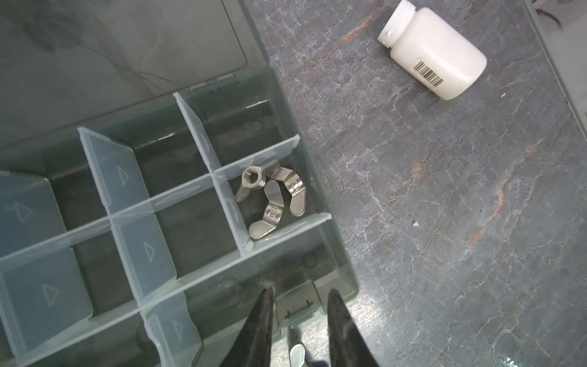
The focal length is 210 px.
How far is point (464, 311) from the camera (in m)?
0.228
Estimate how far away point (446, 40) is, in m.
0.203
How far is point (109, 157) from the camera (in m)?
0.165
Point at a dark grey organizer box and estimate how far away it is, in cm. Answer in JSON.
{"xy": [135, 270], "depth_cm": 14.6}
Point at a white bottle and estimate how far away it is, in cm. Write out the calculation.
Position in the image: (437, 55)
Endpoints: (391, 17), (471, 83)
Apparent span = √((471 - 391)² + (83 - 17)²) = 104 px
Physical span ≈ 10.4 cm
Distance from the camera = focal length · physical span / apparent span = 210 · 10.4 / 104 = 21.0 cm
